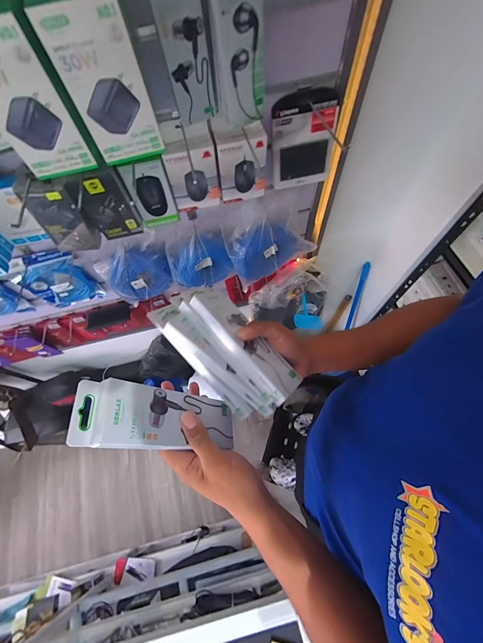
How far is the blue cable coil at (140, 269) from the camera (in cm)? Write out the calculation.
Edge pixels: (108, 277), (172, 277)
Actual size ≈ 17.3 cm
Size in pixels = 172 - 108 = 64 px
Focal length ≈ 280 px
Depth = focal length * actual size / size in pixels = 280 * 17.3 / 64 = 75.7 cm
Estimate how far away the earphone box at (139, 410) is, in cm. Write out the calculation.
Edge pixels: (71, 412), (232, 419)
Actual size ≈ 18.3 cm
Size in pixels = sqrt((232 - 71)^2 + (419 - 412)^2) = 161 px
Depth = focal length * actual size / size in pixels = 280 * 18.3 / 161 = 31.8 cm
